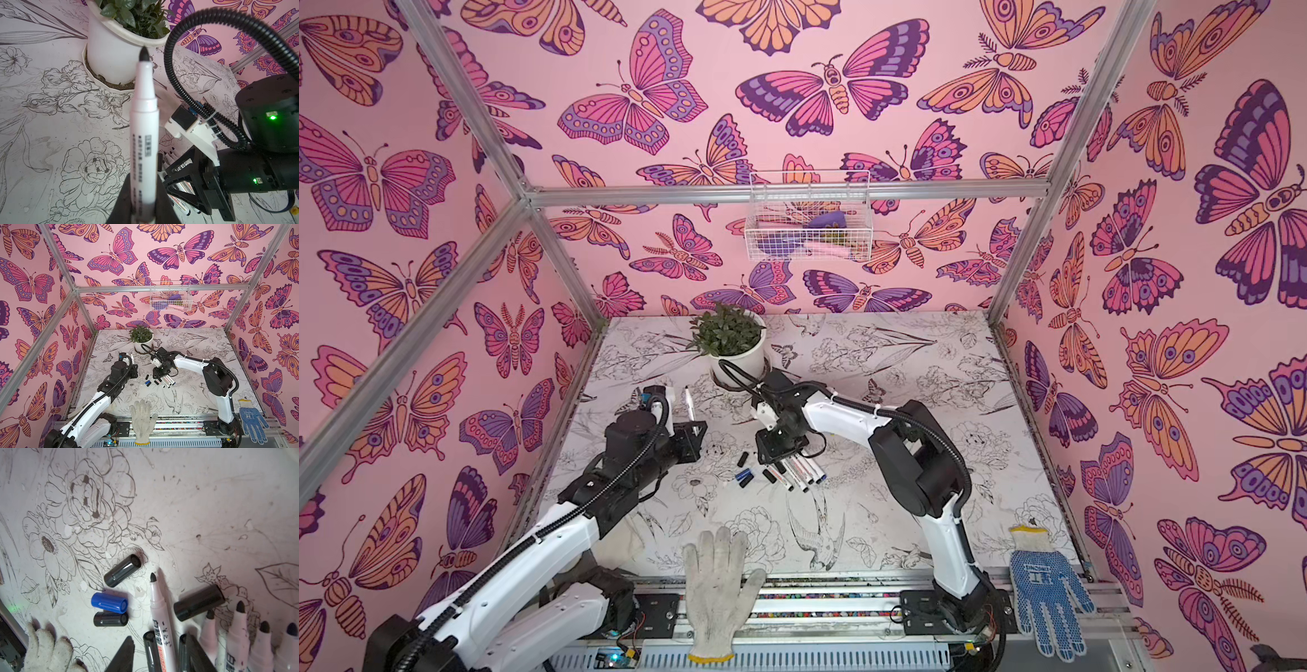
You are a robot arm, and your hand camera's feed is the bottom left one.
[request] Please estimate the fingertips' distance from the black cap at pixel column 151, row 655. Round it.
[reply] My estimate: 0.03 meters.
